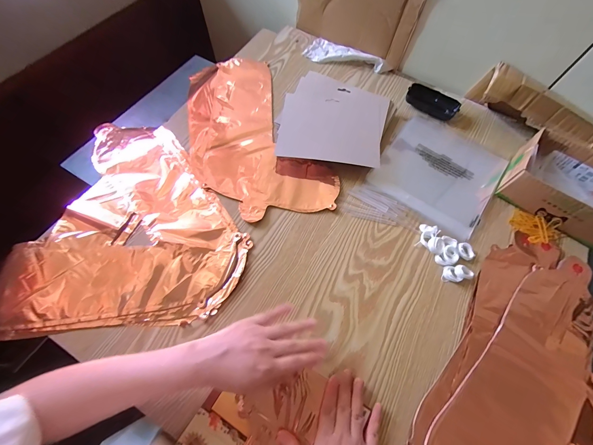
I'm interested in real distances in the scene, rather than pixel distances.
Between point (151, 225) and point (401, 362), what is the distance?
17.54 inches

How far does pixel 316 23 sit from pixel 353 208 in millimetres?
511

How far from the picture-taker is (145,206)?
46.5cm

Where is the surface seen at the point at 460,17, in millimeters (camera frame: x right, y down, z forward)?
(354, -442, 573)

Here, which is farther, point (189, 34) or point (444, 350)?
point (189, 34)

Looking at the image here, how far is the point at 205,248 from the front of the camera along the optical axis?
428 mm

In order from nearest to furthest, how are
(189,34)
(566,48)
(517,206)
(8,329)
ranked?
(8,329) < (517,206) < (566,48) < (189,34)

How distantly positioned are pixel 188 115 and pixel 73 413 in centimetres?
51.4

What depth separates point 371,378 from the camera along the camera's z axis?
36.6 centimetres

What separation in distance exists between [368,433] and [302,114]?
524 mm

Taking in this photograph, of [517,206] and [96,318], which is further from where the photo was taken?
[517,206]

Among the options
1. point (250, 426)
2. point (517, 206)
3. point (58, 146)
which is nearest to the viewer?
point (250, 426)

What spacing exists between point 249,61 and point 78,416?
27.44 inches

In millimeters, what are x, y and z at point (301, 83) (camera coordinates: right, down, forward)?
(10, -297, 569)

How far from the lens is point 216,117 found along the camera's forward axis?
55.9 cm

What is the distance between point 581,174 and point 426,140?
10.75 inches

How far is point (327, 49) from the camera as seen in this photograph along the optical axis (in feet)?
2.15

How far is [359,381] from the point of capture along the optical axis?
0.35m

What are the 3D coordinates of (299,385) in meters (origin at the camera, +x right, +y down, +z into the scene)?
(0.004, 0.219, 0.357)

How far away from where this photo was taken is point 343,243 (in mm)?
449

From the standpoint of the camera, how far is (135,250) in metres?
0.43

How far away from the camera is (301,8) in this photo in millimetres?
660

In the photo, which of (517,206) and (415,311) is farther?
(517,206)
